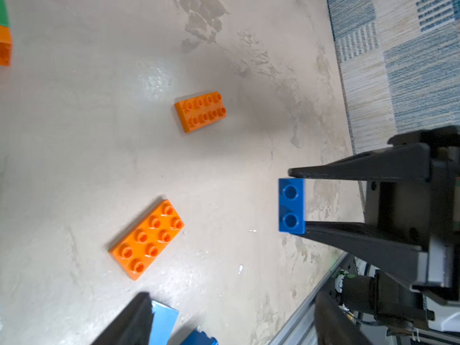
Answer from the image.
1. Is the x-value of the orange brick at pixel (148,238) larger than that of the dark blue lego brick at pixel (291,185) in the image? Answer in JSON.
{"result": "no"}
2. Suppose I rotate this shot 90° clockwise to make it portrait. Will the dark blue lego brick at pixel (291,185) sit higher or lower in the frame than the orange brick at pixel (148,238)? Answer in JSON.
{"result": "lower"}
